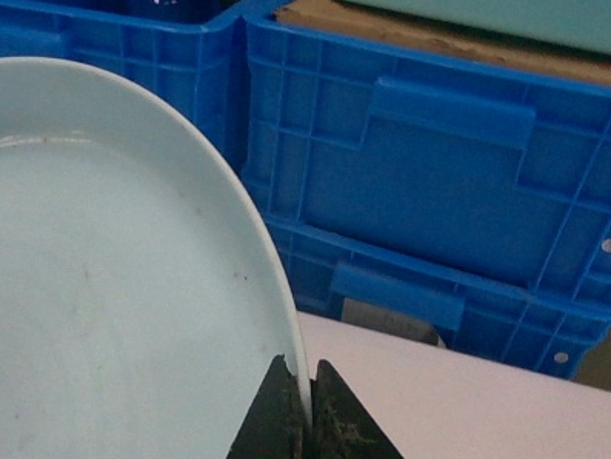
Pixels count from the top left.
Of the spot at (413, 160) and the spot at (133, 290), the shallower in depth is the spot at (133, 290).
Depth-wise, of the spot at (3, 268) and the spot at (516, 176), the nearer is the spot at (3, 268).
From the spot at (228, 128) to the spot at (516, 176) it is 22 cm.
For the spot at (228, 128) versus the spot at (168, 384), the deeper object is the spot at (228, 128).
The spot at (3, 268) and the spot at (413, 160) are 35 cm apart.
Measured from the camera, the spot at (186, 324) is 12 cm away.
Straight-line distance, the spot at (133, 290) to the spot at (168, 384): 2 cm.
